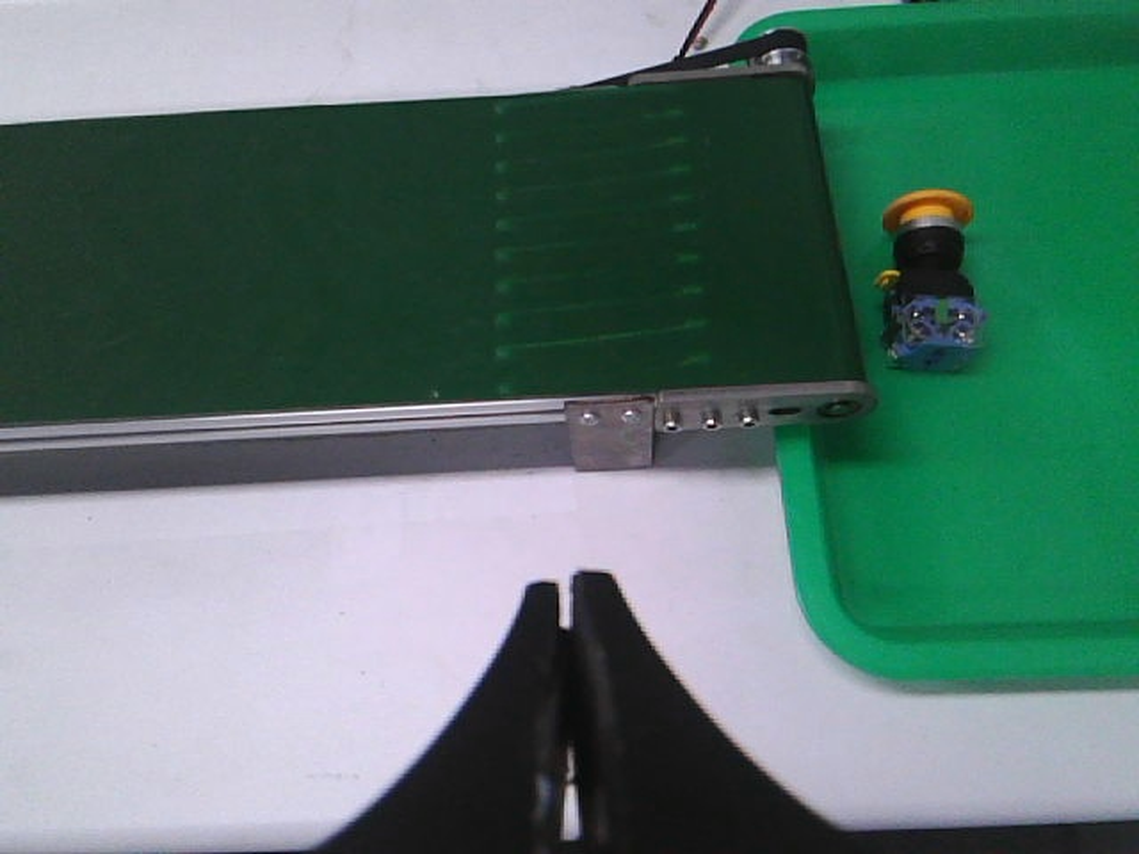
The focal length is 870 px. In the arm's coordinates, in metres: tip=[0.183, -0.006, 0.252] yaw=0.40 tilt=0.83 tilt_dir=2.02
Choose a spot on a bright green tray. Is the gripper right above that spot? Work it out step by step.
Bright green tray: at (963, 523)
Spot straight below the gripper: (623, 782)
Error right in the picture ≈ 0.143 m
Error up in the picture ≈ 0.095 m
Picture right, in the arm's axes = (cos(yaw), sin(yaw)) = (cos(0.40), sin(0.40)) = (0.921, 0.389)
Picture up, in the arm's axes = (-sin(yaw), cos(yaw)) = (-0.389, 0.921)
Move = error right * picture right + error up * picture up = 0.143 * (0.921, 0.389) + 0.095 * (-0.389, 0.921) = (0.095, 0.143) m
Goal = tip + move = (0.183, -0.006) + (0.095, 0.143) = (0.278, 0.137) m
Distance to move = sqrt(0.095^2 + 0.143^2) = 0.172 m
Lined up (within 0.02 m)? 0.172 >= 0.02, so no
